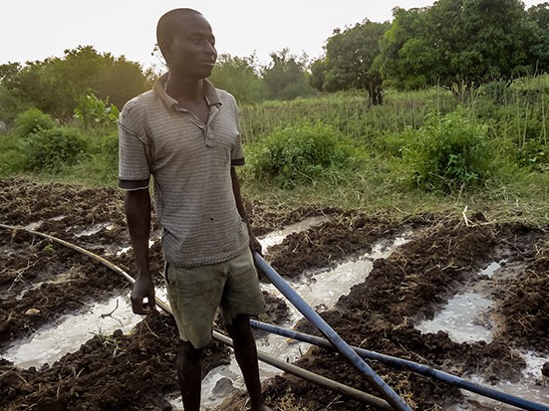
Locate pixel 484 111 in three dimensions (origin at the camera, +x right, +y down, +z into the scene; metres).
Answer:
(4.13, -1.84, 8.32)

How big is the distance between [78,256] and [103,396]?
2634mm

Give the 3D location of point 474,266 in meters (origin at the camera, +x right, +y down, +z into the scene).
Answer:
(1.66, 0.50, 3.52)

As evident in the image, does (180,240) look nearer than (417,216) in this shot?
Yes

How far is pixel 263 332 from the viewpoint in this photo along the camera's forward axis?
2.93 metres

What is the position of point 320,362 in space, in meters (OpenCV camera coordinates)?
(0.26, 0.89, 2.44)

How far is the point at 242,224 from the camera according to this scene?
1835 mm

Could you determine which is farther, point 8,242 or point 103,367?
point 8,242

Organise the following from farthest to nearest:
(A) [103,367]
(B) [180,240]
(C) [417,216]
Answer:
(C) [417,216], (A) [103,367], (B) [180,240]

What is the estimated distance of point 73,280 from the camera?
4.02 m

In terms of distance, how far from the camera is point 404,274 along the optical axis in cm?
341

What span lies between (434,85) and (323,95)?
1520 cm

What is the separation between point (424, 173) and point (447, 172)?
28 centimetres

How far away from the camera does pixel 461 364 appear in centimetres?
236

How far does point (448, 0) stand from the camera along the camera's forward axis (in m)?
11.6

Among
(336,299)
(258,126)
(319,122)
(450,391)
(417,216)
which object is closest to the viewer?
(450,391)

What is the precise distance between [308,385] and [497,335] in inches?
48.8

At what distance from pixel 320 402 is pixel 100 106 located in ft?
45.7

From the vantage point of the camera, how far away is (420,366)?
6.88ft

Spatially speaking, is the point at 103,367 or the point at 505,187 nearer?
the point at 103,367

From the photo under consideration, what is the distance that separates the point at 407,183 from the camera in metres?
5.62

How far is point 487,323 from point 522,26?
11.3 meters

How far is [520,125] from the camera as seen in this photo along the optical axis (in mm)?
6853
